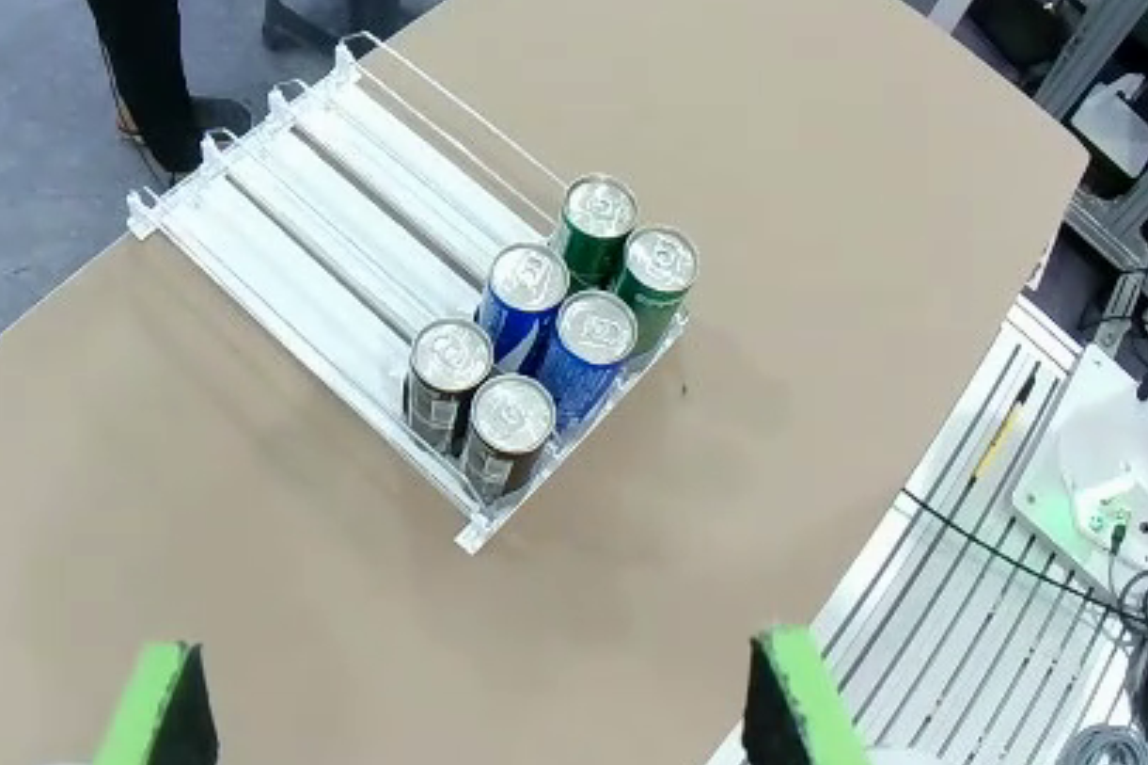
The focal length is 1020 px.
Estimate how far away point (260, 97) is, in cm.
196.7
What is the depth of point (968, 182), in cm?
91.3
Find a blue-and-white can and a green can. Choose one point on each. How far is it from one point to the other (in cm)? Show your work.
Blue-and-white can: pixel (528, 280), depth ≈ 63.8 cm
Green can: pixel (655, 280), depth ≈ 64.9 cm
Offset across the image ≈ 8.3 cm
Depth offset = 64.9 − 63.8 = 1.1 cm
Total distance = √(offset across the image² + depth offset²) = √(8.3² + 1.1²) = 8.4 cm
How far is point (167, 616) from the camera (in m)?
0.654
